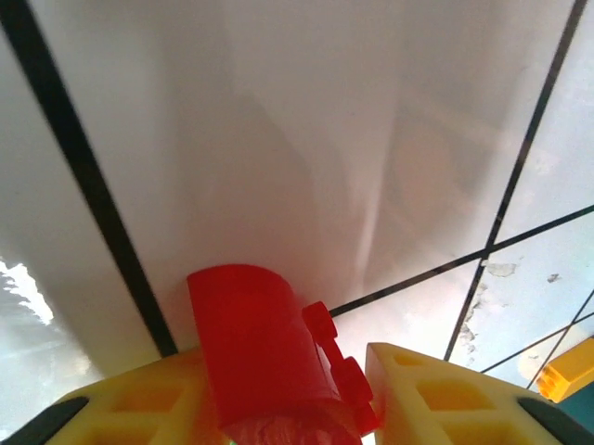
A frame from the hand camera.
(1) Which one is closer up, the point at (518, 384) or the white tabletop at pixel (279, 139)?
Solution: The closer one is the white tabletop at pixel (279, 139).
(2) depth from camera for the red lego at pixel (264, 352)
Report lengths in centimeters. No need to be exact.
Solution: About 6 cm from the camera.
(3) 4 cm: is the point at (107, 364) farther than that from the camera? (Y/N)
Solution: Y
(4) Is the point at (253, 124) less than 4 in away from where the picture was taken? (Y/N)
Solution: Y
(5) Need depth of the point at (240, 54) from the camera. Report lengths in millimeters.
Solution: About 55 mm.
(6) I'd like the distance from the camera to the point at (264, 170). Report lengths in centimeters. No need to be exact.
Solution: I'd estimate 7 cm.
